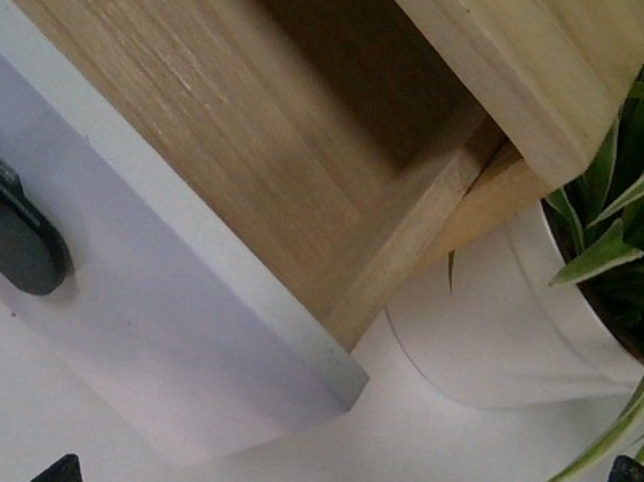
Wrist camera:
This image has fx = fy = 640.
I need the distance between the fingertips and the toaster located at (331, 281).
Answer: toaster not found
